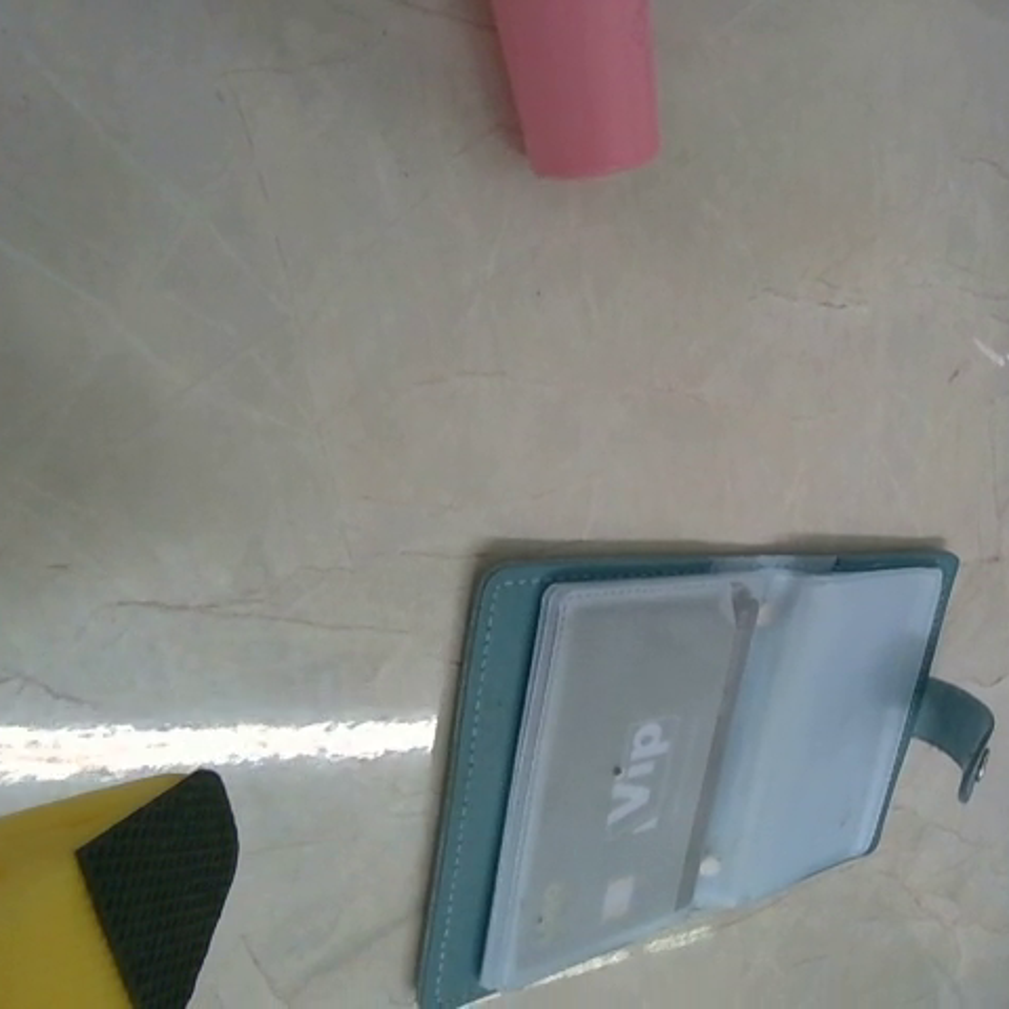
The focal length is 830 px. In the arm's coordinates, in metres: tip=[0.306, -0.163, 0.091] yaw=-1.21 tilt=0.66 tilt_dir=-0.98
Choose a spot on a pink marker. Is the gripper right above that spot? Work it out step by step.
Pink marker: at (579, 53)
Where the gripper would land: (383, 602)
Error right in the image: about 0.029 m
Error up in the image: about 0.088 m
Image right, in the arm's axes = (cos(yaw), sin(yaw)) = (cos(-1.21), sin(-1.21)) = (0.353, -0.936)
Image up, in the arm's axes = (-sin(yaw), cos(yaw)) = (0.936, 0.353)
Move = error right * image right + error up * image up = 0.029 * (0.353, -0.936) + 0.088 * (0.936, 0.353) = (0.093, 0.004) m
Goal = tip + move = (0.306, -0.163) + (0.093, 0.004) = (0.399, -0.159) m
Length of the move = sqrt(0.093^2 + 0.004^2) = 0.093 m
Lined up (within 0.02 m)? 0.093 >= 0.02, so no
